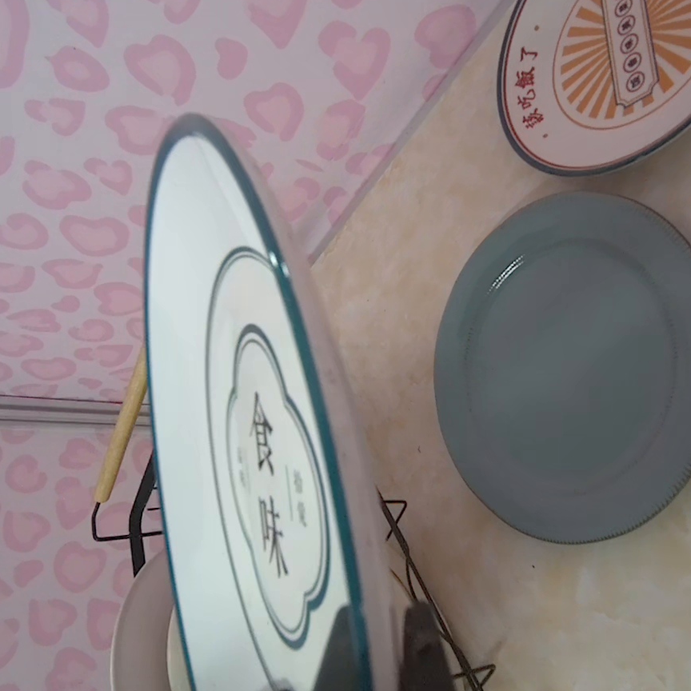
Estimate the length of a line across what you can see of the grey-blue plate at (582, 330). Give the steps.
Actual size ≈ 21.7 cm
Edges: (580, 192), (580, 542)
Size in pixels = 542 − 192 = 350 px
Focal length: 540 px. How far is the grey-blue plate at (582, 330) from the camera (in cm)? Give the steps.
Distance from the camera = focal length × actual size ÷ size in pixels = 540 × 21.7 ÷ 350 = 33.5 cm
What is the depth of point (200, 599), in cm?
20.7
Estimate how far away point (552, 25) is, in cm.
42.5
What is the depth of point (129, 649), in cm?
32.1
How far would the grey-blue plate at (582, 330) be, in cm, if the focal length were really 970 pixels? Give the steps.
Distance from the camera = focal length × actual size ÷ size in pixels = 970 × 21.7 ÷ 350 = 60.1 cm
